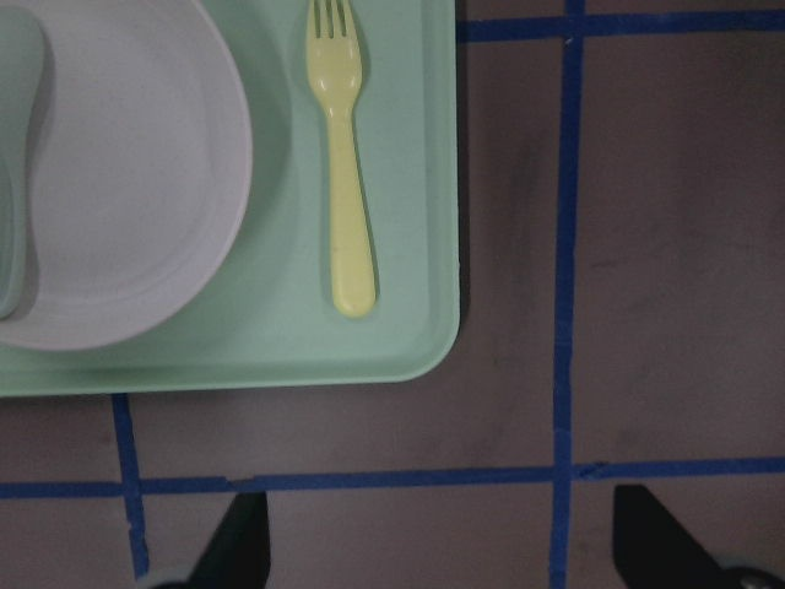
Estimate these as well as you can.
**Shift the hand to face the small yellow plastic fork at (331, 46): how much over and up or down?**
left by 43 millimetres, up by 163 millimetres

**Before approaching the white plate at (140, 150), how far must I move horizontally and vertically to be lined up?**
left by 139 millimetres, up by 117 millimetres

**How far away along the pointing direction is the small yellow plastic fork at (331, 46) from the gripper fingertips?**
approx. 125 millimetres

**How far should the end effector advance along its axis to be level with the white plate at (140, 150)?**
approx. 133 millimetres

